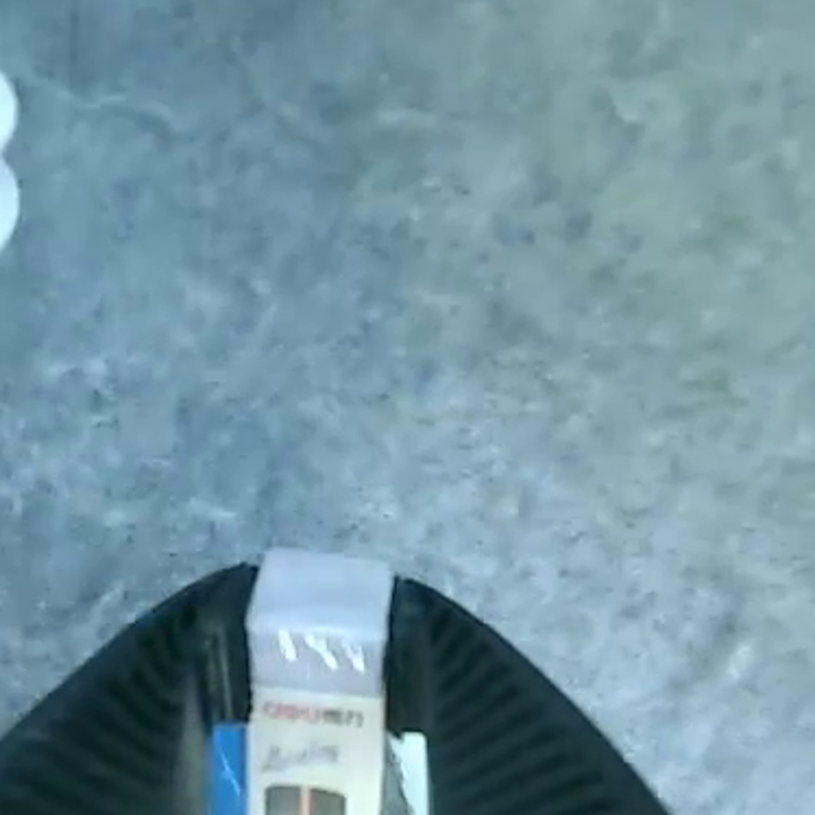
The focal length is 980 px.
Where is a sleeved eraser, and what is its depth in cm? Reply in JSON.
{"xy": [312, 787], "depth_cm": 12.3}
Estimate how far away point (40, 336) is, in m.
0.173
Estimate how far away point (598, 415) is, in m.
0.178
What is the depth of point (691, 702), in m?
0.190
